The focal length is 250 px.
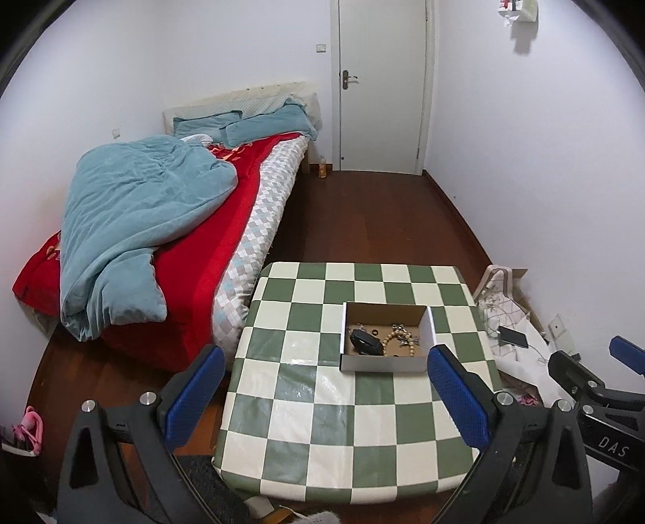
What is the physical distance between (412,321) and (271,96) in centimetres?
217.2

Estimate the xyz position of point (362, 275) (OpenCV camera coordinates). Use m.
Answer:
(0.099, 0.006, 0.637)

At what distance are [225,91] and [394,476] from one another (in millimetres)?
2672

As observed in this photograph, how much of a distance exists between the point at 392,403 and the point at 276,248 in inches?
46.45

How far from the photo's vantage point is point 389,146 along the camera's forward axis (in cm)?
211.3

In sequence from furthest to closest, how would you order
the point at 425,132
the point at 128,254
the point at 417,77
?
the point at 425,132 → the point at 417,77 → the point at 128,254

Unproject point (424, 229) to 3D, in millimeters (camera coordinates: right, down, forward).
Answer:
(679, -300, 1573)

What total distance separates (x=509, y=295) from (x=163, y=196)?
143.6 cm

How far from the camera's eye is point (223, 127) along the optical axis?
175.7 cm

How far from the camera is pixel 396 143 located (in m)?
2.08

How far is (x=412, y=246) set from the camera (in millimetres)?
1443

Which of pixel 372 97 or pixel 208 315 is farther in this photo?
pixel 372 97

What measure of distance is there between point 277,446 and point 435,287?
1.720ft

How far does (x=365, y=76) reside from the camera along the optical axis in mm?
1630

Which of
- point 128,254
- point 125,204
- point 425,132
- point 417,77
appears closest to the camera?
point 128,254

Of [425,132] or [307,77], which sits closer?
[307,77]

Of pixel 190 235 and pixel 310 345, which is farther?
pixel 190 235

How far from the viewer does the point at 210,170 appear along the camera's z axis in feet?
2.71

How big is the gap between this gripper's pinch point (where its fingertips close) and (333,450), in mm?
333

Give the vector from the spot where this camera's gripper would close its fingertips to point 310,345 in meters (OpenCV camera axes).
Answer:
(-0.028, 0.113, 0.365)

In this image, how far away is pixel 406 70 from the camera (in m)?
1.54

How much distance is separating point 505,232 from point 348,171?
1.68 m

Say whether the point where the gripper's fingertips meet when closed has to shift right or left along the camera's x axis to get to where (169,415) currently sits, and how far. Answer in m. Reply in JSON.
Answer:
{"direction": "left", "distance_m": 0.052}

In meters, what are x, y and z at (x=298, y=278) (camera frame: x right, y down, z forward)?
(-0.067, 0.012, 0.636)

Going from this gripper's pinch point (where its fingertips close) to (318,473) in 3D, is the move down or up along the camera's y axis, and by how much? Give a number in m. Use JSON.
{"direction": "down", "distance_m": 0.292}

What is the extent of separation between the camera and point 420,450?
32.4 centimetres

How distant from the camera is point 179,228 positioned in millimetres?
658
